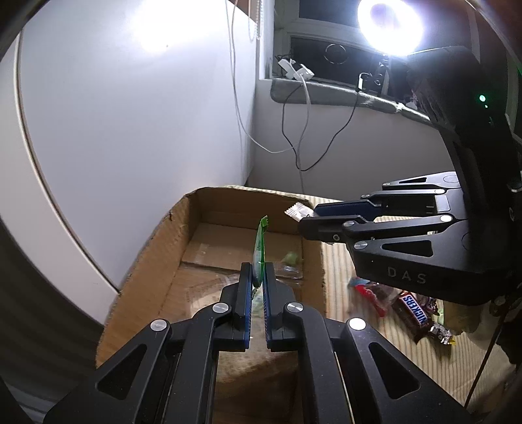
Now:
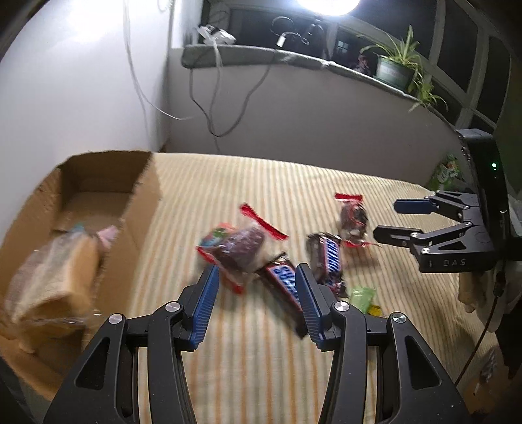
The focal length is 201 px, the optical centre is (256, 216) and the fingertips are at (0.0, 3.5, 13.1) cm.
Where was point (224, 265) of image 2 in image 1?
[378, 297]
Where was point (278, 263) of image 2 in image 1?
[405, 293]
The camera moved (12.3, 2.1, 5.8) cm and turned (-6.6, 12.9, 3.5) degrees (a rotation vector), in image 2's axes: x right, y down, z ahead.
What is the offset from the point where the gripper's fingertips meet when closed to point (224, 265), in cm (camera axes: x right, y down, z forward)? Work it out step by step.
Same point in image 1: (378, 297)
Lens distortion: too large to triangulate
Depth ≈ 15.9 cm
Right of the camera = (x − centre x) × depth ÷ focal length = (224 − 256) × 15.9 ÷ 201 = -2.5 cm
Down from the camera = (y − centre y) × depth ÷ focal length = (265 − 216) × 15.9 ÷ 201 = 3.9 cm
From the fingertips = (right, down, depth) − fingertips = (-2.5, 3.9, 15.9) − (0.0, 3.5, 13.1) = (-2.5, 0.4, 2.8) cm
Between the fingers? no
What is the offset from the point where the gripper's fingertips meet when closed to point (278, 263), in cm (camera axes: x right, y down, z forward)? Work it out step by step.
Same point in image 1: (405, 293)
Lens distortion: too large to triangulate
Depth ≈ 17.1 cm
Right of the camera = (x − centre x) × depth ÷ focal length = (278 − 256) × 17.1 ÷ 201 = 1.9 cm
Down from the camera = (y − centre y) × depth ÷ focal length = (263 − 216) × 17.1 ÷ 201 = 4.0 cm
From the fingertips = (right, down, depth) − fingertips = (1.9, 4.0, 17.1) − (0.0, 3.5, 13.1) = (1.9, 0.5, 4.0) cm
Between the fingers? no
